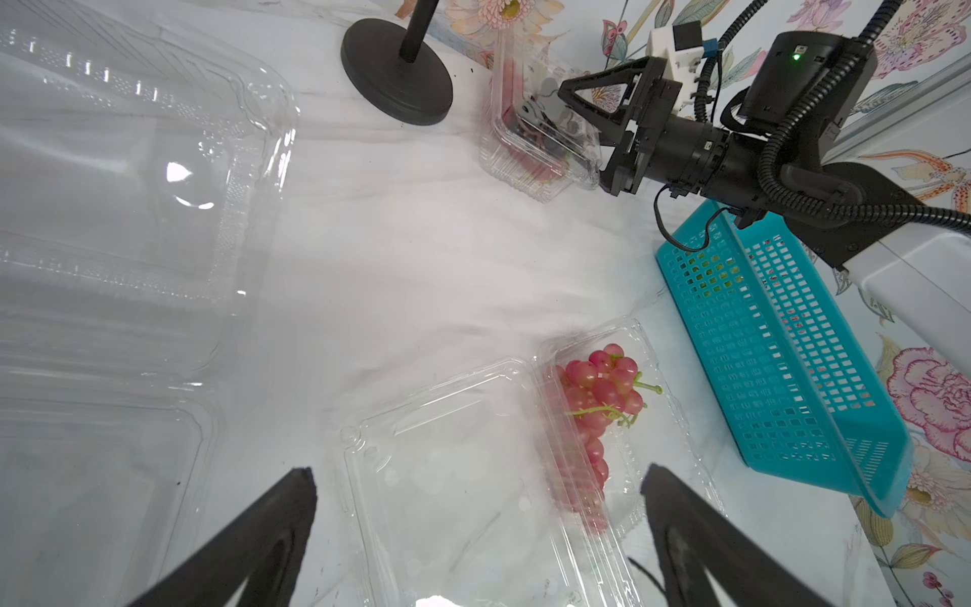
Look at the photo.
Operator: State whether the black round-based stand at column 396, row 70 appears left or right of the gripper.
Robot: Left, judging by the image.
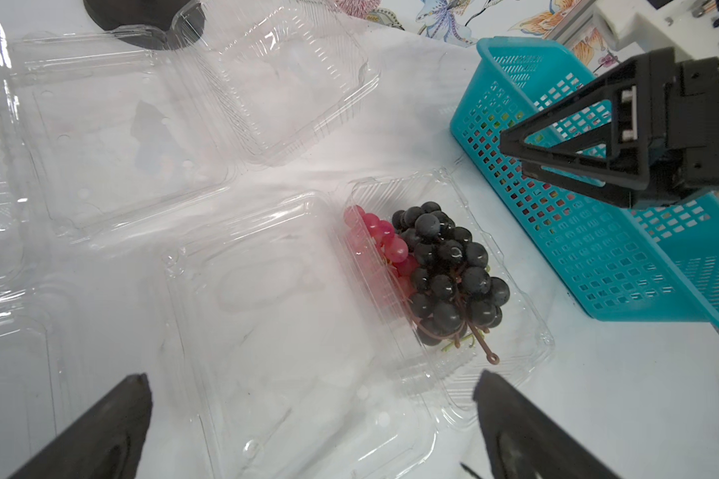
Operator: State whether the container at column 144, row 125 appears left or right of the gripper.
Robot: Left, judging by the image.
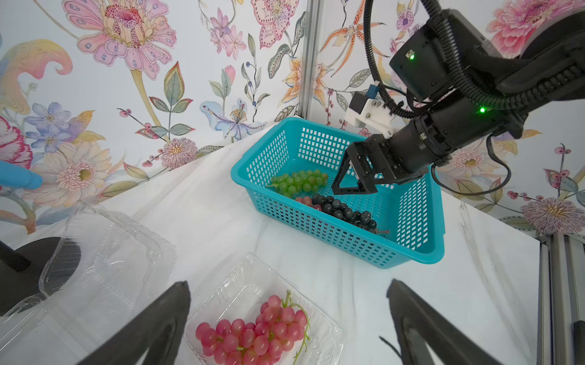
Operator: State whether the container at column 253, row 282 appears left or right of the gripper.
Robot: Left, judging by the image.
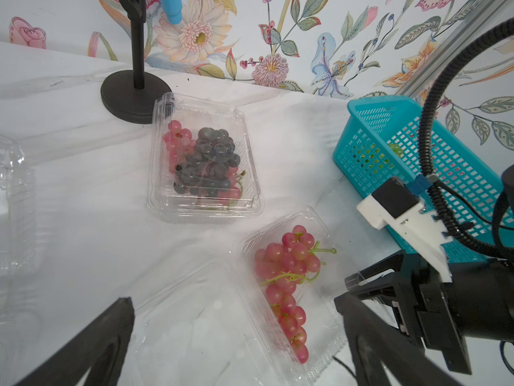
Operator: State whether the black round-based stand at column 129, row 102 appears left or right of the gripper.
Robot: Left, judging by the image.
